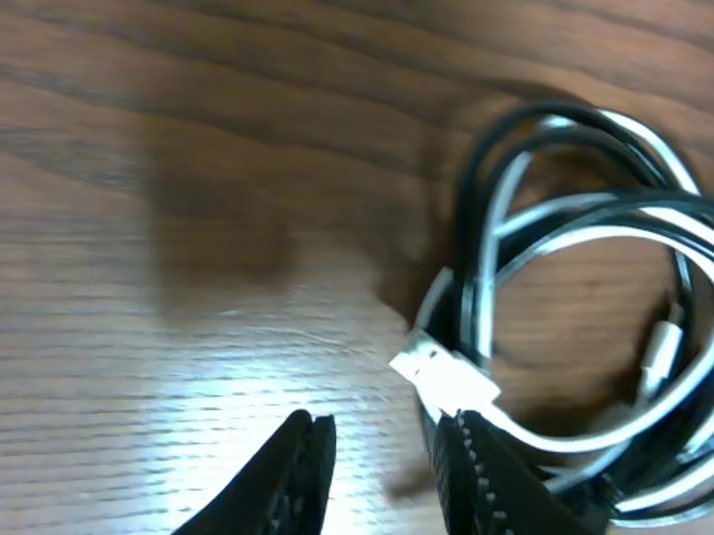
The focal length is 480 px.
Prompt: Let me know the depth of the white plug at (444,379). Reply in plain English.
Response: Estimated at 118 millimeters.

Prompt: Determine the distance from the point at (494,494) to the white plug at (444,379). Reply in plain English.
Response: approx 55 millimeters

Prompt: Estimate how far from the lens the point at (313,134) is. Reply in plain English.
Response: Somewhere near 124 millimeters.

Prompt: Depth ordering question: the point at (131,80) in front of the point at (594,88) relative to the camera? Reply YES or NO.
Response: YES.

